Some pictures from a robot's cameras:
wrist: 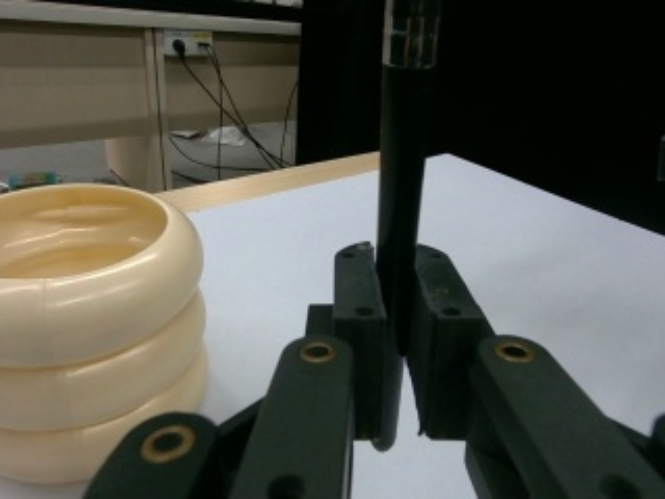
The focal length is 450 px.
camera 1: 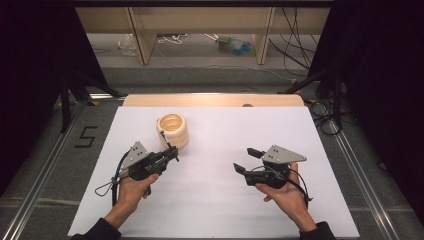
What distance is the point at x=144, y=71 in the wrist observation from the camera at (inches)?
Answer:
57.6
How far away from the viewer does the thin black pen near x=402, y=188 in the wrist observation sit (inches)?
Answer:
3.3
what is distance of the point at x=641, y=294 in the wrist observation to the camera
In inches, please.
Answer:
14.6
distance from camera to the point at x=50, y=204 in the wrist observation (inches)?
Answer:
8.6
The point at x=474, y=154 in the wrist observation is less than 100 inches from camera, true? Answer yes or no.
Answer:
yes
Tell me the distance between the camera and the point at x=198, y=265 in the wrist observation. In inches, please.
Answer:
7.6
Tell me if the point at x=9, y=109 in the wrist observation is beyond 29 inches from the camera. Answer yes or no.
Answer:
yes
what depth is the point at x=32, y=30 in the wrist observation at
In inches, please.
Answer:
50.5
